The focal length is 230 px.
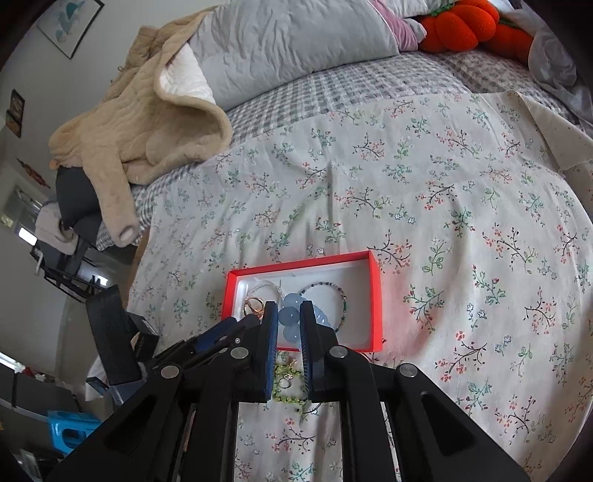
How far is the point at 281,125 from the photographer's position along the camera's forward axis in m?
0.422

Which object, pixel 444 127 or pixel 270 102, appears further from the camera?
pixel 270 102

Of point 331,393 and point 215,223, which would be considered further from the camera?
point 215,223

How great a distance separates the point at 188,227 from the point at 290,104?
38.2 centimetres

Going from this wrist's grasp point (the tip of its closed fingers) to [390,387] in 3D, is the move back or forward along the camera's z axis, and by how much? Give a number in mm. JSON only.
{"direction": "back", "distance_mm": 68}

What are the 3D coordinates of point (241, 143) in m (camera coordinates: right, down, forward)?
(-0.105, -0.231, 0.447)

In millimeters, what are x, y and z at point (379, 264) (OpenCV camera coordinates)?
(104, 16, 252)

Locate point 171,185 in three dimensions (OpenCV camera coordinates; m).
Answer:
(-0.341, -0.188, 0.574)

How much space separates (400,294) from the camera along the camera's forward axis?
226 millimetres

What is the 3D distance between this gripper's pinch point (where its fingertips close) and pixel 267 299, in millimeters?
146

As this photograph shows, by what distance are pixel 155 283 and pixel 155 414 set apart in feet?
1.631

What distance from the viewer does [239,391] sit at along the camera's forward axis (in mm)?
62

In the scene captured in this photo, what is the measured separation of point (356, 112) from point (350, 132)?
0.045 metres

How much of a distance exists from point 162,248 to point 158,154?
460mm

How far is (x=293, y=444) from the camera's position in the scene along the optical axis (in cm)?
19.4

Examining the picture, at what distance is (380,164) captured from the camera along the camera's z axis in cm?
32.8

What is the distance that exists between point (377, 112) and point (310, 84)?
28.1cm

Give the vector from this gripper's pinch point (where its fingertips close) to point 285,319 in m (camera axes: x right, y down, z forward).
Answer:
(-0.004, 0.002, -0.004)

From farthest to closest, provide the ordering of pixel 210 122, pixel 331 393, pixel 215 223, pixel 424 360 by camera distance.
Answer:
pixel 210 122, pixel 215 223, pixel 424 360, pixel 331 393

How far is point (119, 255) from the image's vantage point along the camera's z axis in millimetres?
1256

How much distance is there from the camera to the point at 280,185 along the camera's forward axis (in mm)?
421

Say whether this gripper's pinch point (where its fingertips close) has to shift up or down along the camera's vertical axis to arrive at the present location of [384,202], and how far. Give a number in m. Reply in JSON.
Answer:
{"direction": "up", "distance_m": 0.099}

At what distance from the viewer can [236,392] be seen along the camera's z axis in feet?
0.202

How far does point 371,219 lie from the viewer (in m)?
0.278

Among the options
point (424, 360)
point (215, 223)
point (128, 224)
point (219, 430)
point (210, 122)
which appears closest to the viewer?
point (219, 430)

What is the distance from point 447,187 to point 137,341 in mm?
600
